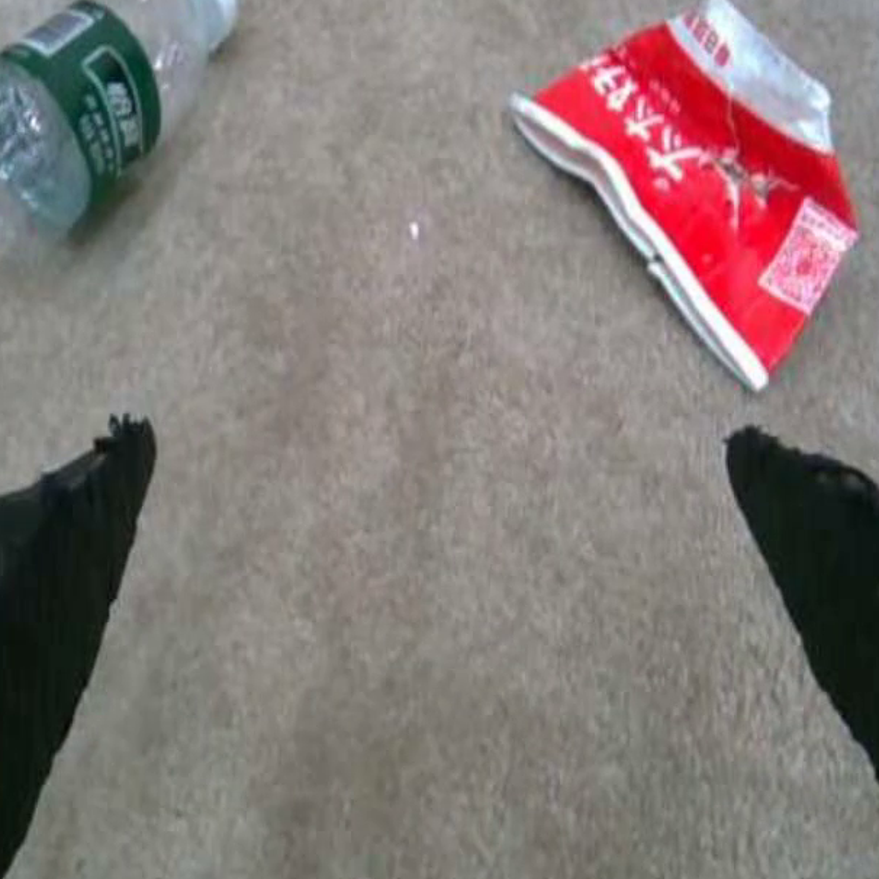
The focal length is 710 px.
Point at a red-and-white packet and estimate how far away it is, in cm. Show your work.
Position in the image: (707, 180)
Edge pixels: (613, 45), (827, 287)
Apparent size = √((827 − 613)² + (287 − 45)²) = 323 px
Actual size ≈ 14.8 cm
Distance from the camera = focal length × actual size ÷ apparent size = 710 × 14.8 ÷ 323 = 32.5 cm
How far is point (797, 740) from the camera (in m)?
0.241
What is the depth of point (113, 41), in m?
0.317
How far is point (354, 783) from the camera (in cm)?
23.4
